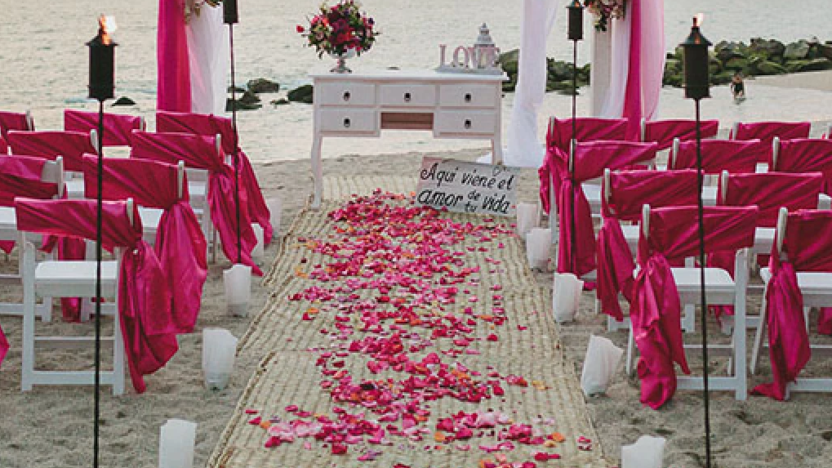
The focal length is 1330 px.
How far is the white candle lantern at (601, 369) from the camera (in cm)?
567.2
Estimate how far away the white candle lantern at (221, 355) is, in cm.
573.8
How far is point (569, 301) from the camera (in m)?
7.020
